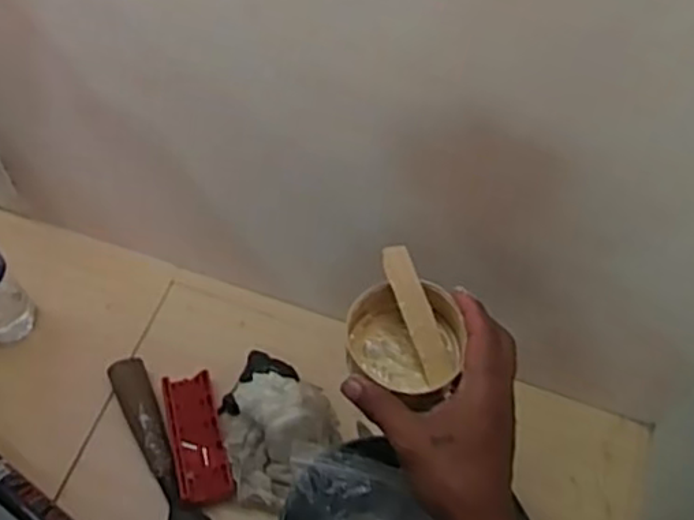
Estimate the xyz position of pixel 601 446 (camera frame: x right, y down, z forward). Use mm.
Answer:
(260, 191, 822)

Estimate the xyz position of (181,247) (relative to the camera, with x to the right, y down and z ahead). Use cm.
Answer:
(-18.6, -1.4, 89.0)

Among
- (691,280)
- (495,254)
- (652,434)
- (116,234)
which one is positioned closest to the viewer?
(691,280)

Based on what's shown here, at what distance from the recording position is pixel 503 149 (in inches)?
24.36

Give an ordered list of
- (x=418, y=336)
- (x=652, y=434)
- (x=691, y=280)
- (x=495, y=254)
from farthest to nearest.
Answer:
(x=652, y=434)
(x=495, y=254)
(x=691, y=280)
(x=418, y=336)

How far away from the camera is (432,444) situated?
0.497m

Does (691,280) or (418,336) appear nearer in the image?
(418,336)

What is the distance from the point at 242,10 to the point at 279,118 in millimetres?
106

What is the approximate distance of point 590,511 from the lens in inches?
30.94

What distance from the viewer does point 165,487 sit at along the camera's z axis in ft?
2.564

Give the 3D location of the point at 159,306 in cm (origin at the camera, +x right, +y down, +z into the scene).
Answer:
(-21.6, 5.3, 91.3)

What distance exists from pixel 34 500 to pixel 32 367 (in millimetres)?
181

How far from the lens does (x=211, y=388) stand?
0.841m

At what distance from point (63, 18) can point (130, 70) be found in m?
0.066

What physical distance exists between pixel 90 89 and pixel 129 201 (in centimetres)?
16.4

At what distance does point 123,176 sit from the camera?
2.723ft

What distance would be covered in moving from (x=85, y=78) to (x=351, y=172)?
0.837 feet

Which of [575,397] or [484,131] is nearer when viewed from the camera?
[484,131]

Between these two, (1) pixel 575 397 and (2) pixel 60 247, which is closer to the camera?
(1) pixel 575 397

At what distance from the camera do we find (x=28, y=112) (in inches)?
31.10

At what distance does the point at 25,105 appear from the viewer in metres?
0.784

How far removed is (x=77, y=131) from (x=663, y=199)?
54.3 centimetres

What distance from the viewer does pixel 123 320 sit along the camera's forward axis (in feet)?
2.972
